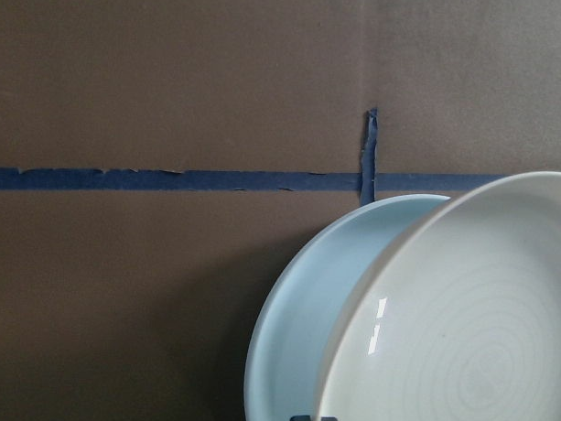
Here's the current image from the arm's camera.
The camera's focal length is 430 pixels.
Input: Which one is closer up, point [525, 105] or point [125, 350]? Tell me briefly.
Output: In the depth comparison of point [525, 105] and point [125, 350], the closer one is point [125, 350].
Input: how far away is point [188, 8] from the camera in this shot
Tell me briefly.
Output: From where the picture was taken, point [188, 8] is about 19.7 centimetres away.
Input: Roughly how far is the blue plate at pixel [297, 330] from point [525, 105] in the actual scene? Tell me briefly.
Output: Straight-line distance, the blue plate at pixel [297, 330] to point [525, 105]: 18.2 centimetres.
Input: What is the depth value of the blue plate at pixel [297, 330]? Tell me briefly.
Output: The camera is separated from the blue plate at pixel [297, 330] by 20.7 centimetres.
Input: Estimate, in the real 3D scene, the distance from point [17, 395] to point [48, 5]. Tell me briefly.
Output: Between point [17, 395] and point [48, 5], the distance is 17.0 centimetres.
